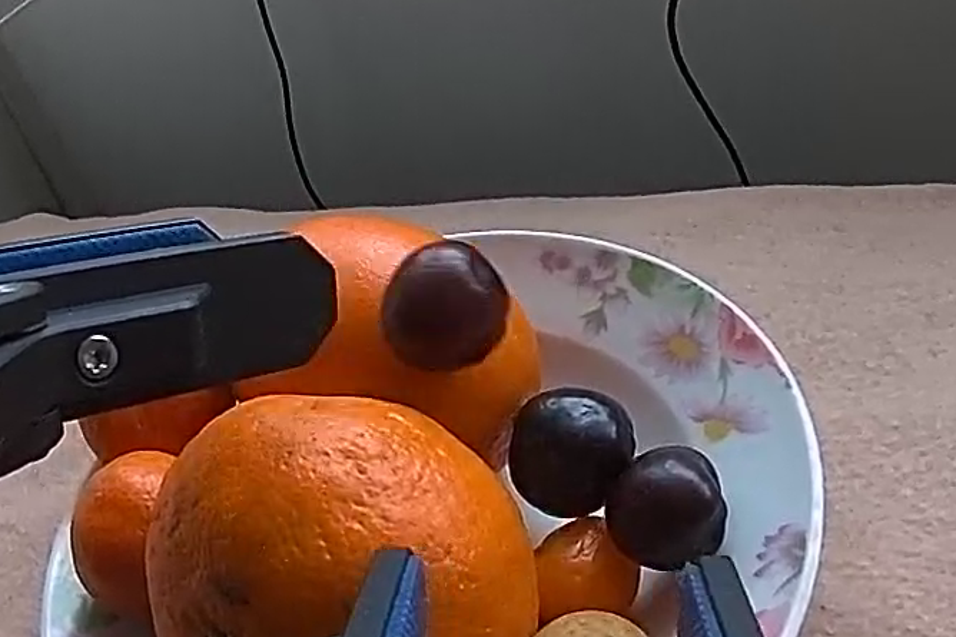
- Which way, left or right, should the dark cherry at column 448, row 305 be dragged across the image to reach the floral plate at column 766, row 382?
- Right.
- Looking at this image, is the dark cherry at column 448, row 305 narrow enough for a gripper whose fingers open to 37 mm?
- Yes.
